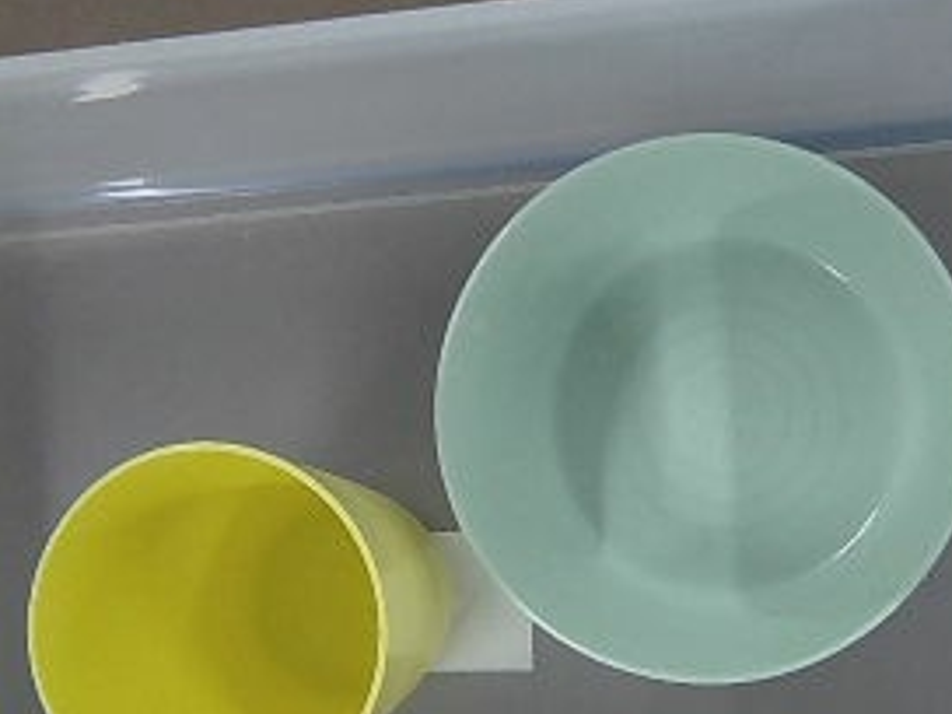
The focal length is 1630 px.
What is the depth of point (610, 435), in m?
0.401
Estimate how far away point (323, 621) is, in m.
0.409
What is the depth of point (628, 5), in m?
0.304
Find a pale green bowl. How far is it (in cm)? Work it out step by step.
Pixel: (712, 369)
Edge pixels: (710, 134), (710, 680)
Size in the image = 680 - 134 = 546 px
Physical size ≈ 12.1 cm
Distance from the camera = focal length * physical size / size in the image = 1630 * 12.1 / 546 = 36.1 cm
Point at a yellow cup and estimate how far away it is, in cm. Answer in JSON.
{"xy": [236, 610], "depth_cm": 39.8}
